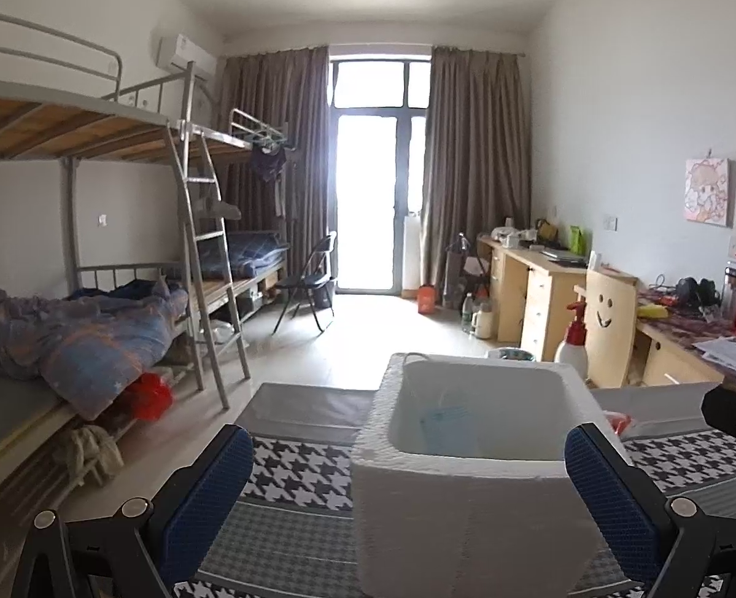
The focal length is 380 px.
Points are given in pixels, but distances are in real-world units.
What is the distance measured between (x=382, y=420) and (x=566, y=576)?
192 mm

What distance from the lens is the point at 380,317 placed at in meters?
3.419

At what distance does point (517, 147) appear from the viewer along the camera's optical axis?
347.9cm

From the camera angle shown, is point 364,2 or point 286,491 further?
point 364,2

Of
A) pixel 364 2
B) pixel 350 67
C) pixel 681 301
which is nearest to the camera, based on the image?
pixel 681 301

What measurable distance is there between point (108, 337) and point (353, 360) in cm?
165.4

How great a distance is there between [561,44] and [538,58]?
24.27 inches

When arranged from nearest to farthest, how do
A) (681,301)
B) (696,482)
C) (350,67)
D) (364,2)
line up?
(696,482) → (681,301) → (364,2) → (350,67)

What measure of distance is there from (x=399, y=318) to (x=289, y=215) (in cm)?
155.0

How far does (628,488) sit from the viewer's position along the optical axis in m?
0.064

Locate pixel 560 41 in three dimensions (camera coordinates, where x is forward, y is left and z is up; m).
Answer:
(2.427, -1.599, 2.303)

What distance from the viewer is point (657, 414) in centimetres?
47.3

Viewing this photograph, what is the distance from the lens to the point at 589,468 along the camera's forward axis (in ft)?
0.270

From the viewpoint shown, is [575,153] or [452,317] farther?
[452,317]

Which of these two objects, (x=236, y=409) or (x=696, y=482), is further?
(x=236, y=409)

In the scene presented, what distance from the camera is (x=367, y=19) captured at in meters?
3.251

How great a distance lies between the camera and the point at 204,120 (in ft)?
11.507

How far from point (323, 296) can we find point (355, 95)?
2.213 meters

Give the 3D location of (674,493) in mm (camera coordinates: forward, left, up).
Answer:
(302, -369, -237)

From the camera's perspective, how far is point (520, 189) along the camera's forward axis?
357.3 centimetres

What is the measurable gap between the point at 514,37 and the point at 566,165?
185.9cm

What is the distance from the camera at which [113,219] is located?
2337mm

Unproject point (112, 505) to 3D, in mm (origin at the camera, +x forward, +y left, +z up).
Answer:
(1080, 1046, -787)
